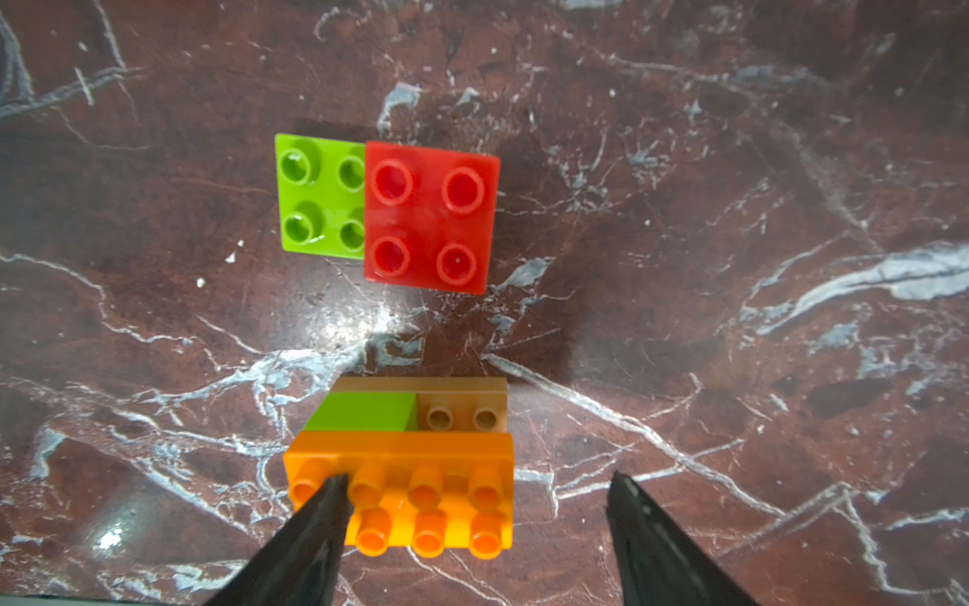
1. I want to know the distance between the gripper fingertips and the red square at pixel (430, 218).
The fingertips are 7.1 centimeters from the red square at pixel (430, 218).
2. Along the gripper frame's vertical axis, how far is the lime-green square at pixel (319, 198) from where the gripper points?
The TCP, moving up or down in the end effector's frame to center on the lime-green square at pixel (319, 198), needs to go 6.7 centimeters up.
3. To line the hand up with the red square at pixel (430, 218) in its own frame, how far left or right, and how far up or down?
To center the red square at pixel (430, 218) on the tool axis, the gripper moves 1.2 centimeters left and 6.7 centimeters up.
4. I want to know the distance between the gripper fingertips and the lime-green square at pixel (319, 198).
The fingertips are 9.1 centimeters from the lime-green square at pixel (319, 198).
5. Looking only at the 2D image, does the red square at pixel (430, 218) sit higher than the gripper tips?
Yes.
